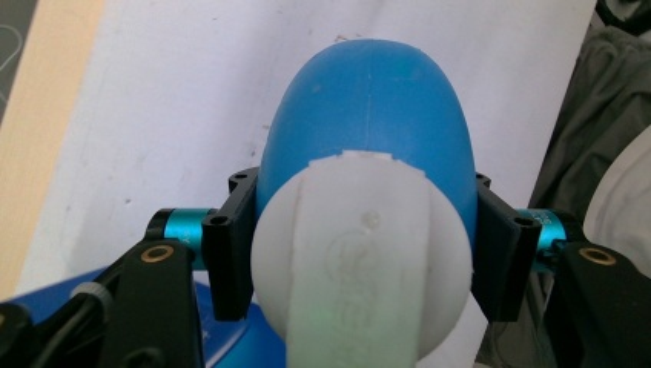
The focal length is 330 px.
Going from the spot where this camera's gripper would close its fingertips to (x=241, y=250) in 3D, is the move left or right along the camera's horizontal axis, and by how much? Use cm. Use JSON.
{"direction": "left", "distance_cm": 3.1}

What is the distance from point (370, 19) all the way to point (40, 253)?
1.466 ft

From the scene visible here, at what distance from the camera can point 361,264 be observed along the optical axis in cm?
5.4

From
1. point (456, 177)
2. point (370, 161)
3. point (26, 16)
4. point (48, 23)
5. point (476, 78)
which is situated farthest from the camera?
point (26, 16)

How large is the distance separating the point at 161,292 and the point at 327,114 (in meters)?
0.054

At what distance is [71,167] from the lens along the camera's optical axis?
14.46 inches

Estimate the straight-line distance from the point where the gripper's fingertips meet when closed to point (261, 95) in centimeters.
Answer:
27.8

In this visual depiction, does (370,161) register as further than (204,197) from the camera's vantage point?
No

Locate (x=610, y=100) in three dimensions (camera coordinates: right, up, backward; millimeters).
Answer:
(315, 93, -366)

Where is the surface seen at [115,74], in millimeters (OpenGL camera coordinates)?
(-231, 121, -364)

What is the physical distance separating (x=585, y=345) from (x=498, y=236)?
0.100 ft

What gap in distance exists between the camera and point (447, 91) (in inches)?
3.73

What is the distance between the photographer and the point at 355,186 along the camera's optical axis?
0.200 ft

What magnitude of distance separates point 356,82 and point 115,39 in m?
0.390

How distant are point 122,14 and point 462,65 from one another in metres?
0.375

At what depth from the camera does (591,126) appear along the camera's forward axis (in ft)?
1.211

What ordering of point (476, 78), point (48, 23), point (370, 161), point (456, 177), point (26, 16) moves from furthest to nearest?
point (26, 16) → point (48, 23) → point (476, 78) → point (456, 177) → point (370, 161)

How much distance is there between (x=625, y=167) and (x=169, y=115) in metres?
0.478

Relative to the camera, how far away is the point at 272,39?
35.9 centimetres

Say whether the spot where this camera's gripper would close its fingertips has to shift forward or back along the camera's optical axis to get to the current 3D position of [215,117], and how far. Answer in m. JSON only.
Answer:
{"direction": "forward", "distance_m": 0.248}

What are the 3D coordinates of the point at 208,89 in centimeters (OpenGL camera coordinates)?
(-12.8, 10.3, -36.1)

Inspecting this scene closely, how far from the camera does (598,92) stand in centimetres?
36.6

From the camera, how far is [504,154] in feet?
1.156

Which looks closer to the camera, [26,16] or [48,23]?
[48,23]

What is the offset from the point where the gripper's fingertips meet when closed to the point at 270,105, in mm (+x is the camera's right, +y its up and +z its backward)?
(-69, 93, -246)

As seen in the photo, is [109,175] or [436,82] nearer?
[436,82]

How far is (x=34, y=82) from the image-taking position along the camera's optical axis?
0.382m
